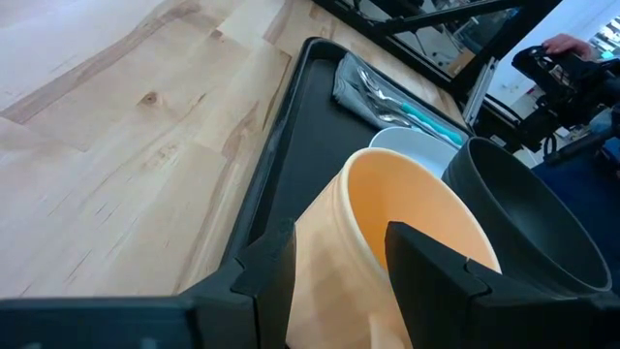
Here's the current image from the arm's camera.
### Which of these two is further from the camera: point x=234, y=186, point x=103, y=206?
point x=234, y=186

### Estimate how far point x=11, y=116 lies from point x=103, y=206 in the physical scene. Answer in inches. Just the number.
3.0

### Kindly provide the distance between point x=419, y=244 and point x=206, y=55. Answer in inches. Just the number.
13.0

### How far would I have to move to get from point x=527, y=330 to point x=0, y=210 in a straight line in inches? Just the number.
8.0

### Identify the one closer to the camera: point x=206, y=55 or point x=11, y=116.
point x=11, y=116

### What distance is point x=0, y=210 from the camera at in inches? Just the number.
5.7

### How far away from the viewer does point x=527, y=330 sit in inches? Just the number.
1.8

